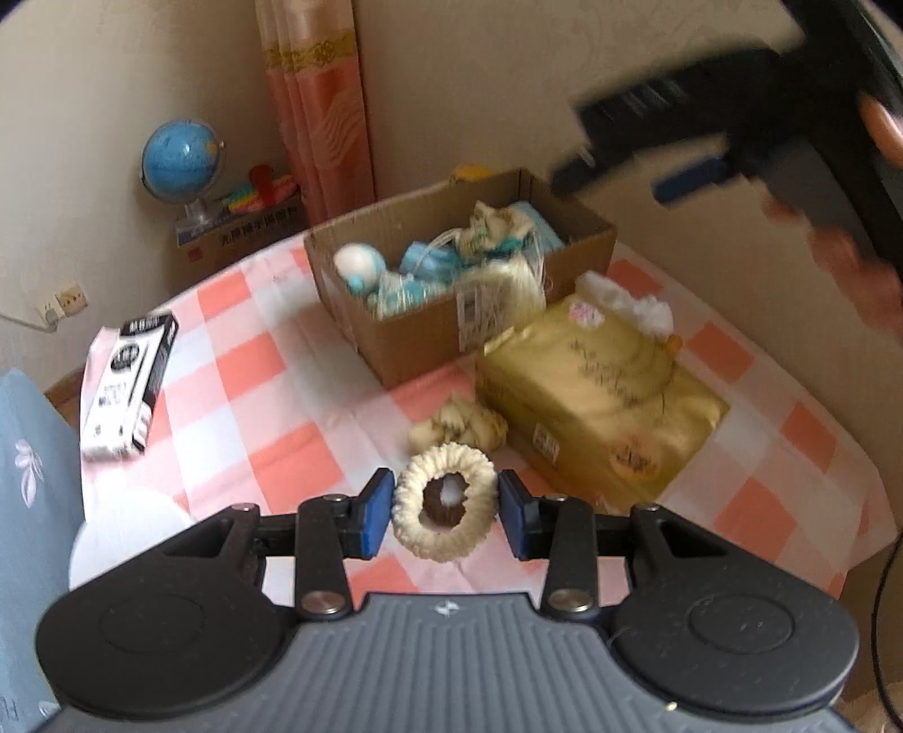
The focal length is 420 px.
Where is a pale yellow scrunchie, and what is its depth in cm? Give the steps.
Location: (460, 426)
Edge pixels: (411, 427), (507, 423)
Span in pixels = sqrt((507 - 411)**2 + (427 - 423)**2) = 96 px
Real span ~ 6.0 cm
Depth = focal length * real span / span in pixels = 420 * 6.0 / 96 = 26.2 cm
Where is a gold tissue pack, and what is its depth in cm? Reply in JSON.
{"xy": [599, 395], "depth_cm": 21.7}
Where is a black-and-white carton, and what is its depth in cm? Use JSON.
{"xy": [127, 387], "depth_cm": 28.7}
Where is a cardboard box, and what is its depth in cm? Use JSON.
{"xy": [429, 339], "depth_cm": 28.1}
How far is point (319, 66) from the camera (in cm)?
59.5
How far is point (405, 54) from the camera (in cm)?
54.2
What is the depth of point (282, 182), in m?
0.944
